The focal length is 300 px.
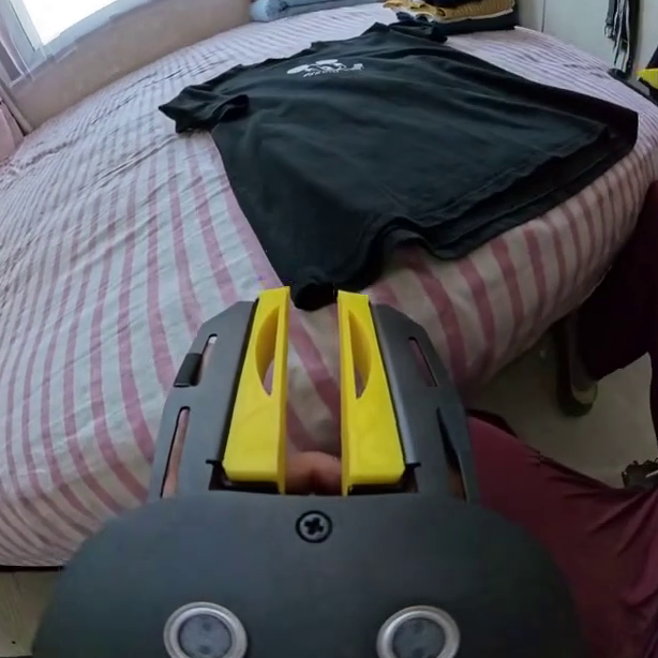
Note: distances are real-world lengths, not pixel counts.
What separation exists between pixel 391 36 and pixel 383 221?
0.682 m

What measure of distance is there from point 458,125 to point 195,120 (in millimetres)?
441

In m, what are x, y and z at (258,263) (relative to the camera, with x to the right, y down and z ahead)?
(-0.062, -0.058, 0.259)

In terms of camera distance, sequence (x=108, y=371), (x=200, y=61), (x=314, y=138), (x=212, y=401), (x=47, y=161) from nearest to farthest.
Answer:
1. (x=212, y=401)
2. (x=108, y=371)
3. (x=314, y=138)
4. (x=47, y=161)
5. (x=200, y=61)

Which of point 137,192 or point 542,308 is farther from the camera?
point 137,192

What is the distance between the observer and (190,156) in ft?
1.268

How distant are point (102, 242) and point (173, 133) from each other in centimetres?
29.8

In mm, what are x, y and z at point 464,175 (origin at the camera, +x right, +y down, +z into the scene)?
(135, -145, 254)

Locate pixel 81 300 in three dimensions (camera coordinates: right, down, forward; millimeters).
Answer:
(-287, -25, 278)

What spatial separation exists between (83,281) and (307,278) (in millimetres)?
299

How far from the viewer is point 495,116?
0.993ft

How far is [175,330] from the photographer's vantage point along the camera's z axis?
23.5 cm

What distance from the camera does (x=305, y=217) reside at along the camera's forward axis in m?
0.265

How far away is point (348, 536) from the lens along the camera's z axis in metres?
0.050

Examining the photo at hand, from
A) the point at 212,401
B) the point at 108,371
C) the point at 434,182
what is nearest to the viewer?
the point at 212,401

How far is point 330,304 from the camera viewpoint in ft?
0.742

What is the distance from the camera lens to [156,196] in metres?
0.350

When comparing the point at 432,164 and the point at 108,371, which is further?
the point at 432,164

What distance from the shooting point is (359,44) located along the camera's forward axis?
54.3 centimetres

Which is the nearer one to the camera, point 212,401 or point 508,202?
point 212,401

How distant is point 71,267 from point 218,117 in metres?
0.336

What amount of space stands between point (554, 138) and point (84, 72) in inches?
86.58

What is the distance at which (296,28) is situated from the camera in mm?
773
